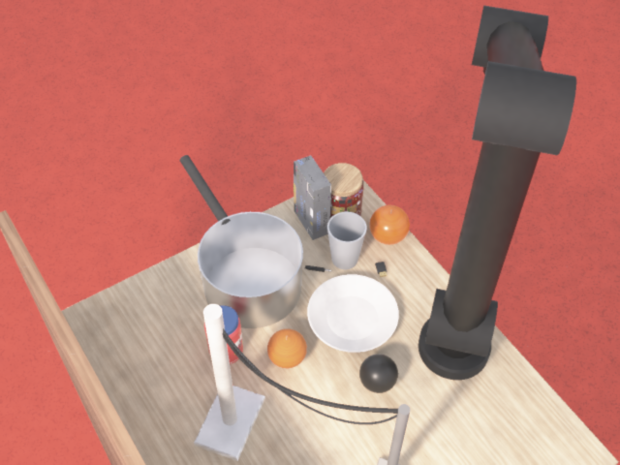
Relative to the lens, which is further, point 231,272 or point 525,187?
point 231,272

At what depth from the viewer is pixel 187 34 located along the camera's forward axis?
3.523 m

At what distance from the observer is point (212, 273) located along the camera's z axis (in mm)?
1693

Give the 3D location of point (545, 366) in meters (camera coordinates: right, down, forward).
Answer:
(0.726, 0.413, 2.580)

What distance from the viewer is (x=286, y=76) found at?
11.058 feet

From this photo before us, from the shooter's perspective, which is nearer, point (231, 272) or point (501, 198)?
point (501, 198)

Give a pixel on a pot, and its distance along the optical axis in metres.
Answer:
(248, 261), 1.713 metres

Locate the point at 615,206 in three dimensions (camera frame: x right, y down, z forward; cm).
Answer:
(108.2, -9.1, 296.8)

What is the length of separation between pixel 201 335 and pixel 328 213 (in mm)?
355

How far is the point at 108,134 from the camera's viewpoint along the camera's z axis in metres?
3.168

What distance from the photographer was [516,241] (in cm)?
287.1

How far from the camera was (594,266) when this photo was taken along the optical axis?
2.809 metres

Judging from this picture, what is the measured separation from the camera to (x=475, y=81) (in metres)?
3.357

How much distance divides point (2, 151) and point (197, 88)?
2.540 feet

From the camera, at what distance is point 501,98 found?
40.85 inches

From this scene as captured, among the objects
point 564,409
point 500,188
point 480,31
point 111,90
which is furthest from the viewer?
point 111,90

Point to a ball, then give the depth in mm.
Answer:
[378,373], 1488 mm

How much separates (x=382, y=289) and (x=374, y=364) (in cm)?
20.1

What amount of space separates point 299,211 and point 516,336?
1.173 metres
